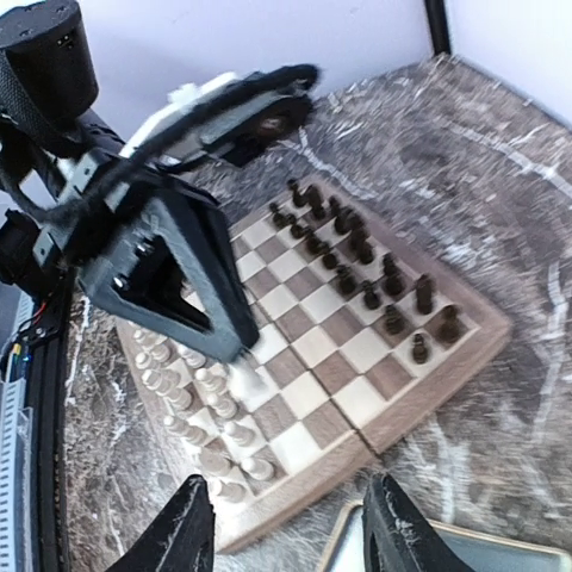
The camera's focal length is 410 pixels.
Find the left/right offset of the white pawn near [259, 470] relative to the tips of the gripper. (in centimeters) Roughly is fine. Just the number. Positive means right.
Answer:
-2
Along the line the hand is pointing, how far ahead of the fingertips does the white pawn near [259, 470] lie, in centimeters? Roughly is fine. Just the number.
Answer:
12
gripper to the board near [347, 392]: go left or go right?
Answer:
right
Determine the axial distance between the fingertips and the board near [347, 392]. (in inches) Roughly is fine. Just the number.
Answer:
7
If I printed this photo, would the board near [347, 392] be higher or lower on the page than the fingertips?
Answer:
higher
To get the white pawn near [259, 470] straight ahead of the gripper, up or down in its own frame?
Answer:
down
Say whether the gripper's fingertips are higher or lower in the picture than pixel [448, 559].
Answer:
higher
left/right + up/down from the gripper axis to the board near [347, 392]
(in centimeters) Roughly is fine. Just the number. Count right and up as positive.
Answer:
(4, -11)
